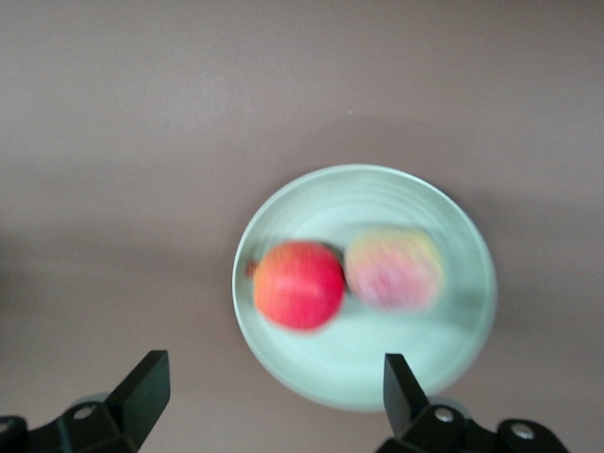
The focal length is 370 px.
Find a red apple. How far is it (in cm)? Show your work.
Pixel: (298, 277)
Opposite edges: (254, 294), (343, 276)
Size in the image = √((343 - 254)² + (294 - 276)²) = 91 px
Real size ≈ 7.4 cm
Distance = focal length · real size / size in the image = 370 · 7.4 / 91 = 30.1 cm
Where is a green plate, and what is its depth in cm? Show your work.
Pixel: (332, 365)
Opposite edges: (239, 324), (486, 248)
Size in the image = √((486 - 239)² + (324 - 248)²) = 258 px
Real size ≈ 22.9 cm
Distance = focal length · real size / size in the image = 370 · 22.9 / 258 = 32.8 cm
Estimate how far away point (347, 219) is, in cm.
32.8
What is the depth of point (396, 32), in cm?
29.6
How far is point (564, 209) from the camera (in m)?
0.306
